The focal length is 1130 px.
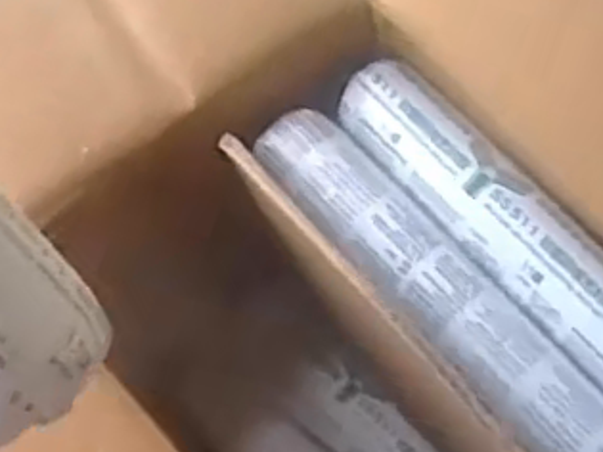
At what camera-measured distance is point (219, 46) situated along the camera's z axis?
1.773 ft

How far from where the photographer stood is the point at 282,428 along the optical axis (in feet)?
2.26

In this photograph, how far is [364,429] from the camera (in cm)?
68.6

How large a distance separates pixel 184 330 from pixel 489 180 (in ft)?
0.74

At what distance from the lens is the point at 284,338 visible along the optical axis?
69.4 centimetres

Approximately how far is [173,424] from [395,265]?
20.6 cm

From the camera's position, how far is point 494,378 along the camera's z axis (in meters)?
0.51

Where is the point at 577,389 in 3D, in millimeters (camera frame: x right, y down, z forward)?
(125, 75, 510)

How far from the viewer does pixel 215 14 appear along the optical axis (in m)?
0.54

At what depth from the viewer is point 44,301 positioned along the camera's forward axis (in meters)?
0.27

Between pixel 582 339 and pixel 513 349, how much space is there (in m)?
0.03

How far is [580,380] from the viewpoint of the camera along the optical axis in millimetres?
514

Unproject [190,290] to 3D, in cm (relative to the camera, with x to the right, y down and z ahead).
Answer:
(-6.2, 3.6, 68.8)

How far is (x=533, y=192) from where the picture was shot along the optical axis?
0.54m

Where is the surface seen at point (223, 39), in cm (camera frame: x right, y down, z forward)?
(-3.6, -8.7, 54.0)
